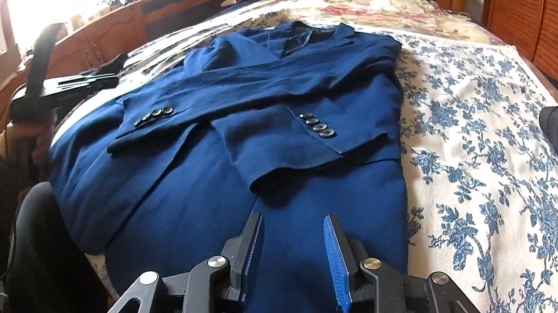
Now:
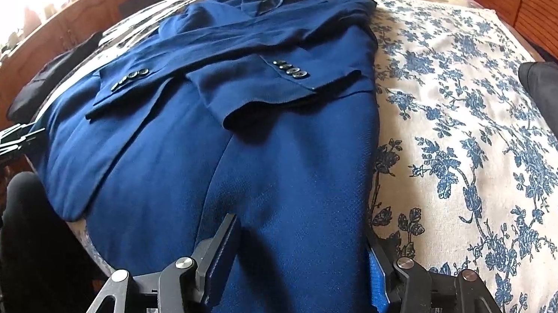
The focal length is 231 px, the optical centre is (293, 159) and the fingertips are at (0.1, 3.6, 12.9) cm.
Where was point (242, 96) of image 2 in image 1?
[269, 156]
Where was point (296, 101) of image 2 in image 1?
[323, 165]
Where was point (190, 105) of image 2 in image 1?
[215, 159]
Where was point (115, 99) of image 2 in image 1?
[138, 137]
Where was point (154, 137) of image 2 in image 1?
[178, 188]
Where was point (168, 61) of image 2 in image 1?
[193, 102]
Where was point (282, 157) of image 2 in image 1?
[308, 228]
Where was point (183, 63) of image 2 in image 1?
[208, 107]
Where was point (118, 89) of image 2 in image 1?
[141, 125]
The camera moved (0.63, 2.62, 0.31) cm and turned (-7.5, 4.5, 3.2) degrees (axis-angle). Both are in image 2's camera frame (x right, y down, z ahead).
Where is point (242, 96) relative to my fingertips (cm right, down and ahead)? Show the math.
Same point in image 1: (269, 156)
Lens distortion: too large to triangulate
Estimated depth ≈ 16.9 cm
Right of the camera ≈ -3.9 cm
Down from the camera ≈ -4.9 cm
From the fingertips = (right, down, depth) − fingertips = (-3.9, -4.9, 16.9) − (0.1, 3.6, 12.9) = (-4.0, -8.5, 4.0) cm
Between the fingers? no
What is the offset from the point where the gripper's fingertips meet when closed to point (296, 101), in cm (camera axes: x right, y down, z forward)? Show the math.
Same point in image 1: (323, 165)
Lens distortion: small
Without the rotation = (323, 165) rotated by (7.5, -4.5, -3.2) degrees = (304, 134)
Disparity in y = 134 − 101 = 33 px
Pixels from centre = 134 − 159 = -25 px
Depth = (focal length × move down − pixels from centre × move ahead) / disparity = (231 × 2.62 − (-25) × 0.31) / 33 = (605.22 − (-7.75)) / 33 = 612.97 / 33 = 18.6 cm
Right of the camera = (x − centre x) × depth / focal length = (296 − 293) × 18.6 / 231 = 0.2 cm
Down from the camera = (y − centre y) × depth / focal length = (101 − 159) × 18.6 / 231 = -4.7 cm
From the fingertips = (right, down, depth) − fingertips = (0.2, -4.7, 18.6) − (0.1, 3.6, 12.9) = (0.1, -8.3, 5.7) cm
Between the fingers? no
